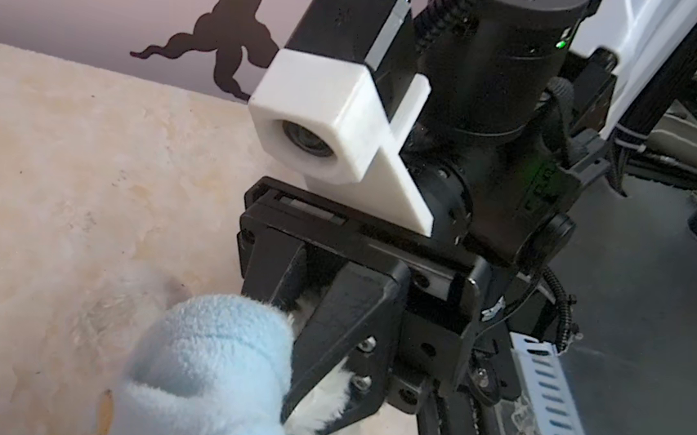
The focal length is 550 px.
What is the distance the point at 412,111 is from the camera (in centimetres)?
18.0

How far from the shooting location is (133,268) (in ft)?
1.429

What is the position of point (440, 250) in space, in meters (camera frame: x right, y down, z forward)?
(0.031, 0.011, 0.211)

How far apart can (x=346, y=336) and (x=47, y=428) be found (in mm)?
248

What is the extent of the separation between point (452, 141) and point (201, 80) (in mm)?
564

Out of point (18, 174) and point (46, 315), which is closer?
point (46, 315)

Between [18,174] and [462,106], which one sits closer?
[462,106]

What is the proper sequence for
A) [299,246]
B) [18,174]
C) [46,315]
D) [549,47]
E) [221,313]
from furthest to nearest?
1. [18,174]
2. [46,315]
3. [549,47]
4. [299,246]
5. [221,313]

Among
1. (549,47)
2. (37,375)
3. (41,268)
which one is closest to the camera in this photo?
(549,47)

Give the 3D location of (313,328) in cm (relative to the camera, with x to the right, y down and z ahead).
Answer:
(-1.4, 3.6, 19.0)

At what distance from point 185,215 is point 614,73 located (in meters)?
0.346

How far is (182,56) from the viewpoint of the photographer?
71.9cm

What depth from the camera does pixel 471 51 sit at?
22.9 cm

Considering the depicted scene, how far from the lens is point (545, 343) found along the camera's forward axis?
1.731ft

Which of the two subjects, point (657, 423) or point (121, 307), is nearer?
point (121, 307)

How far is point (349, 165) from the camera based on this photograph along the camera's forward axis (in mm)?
159

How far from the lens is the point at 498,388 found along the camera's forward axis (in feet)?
1.502

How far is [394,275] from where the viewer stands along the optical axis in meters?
0.198

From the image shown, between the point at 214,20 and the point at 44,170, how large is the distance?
311 mm

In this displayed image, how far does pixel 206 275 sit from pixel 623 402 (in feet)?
1.166

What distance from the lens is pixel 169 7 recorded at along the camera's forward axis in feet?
2.235

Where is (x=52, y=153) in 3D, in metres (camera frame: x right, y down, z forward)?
(-0.299, -0.061, 0.505)

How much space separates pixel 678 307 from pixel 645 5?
0.388 metres
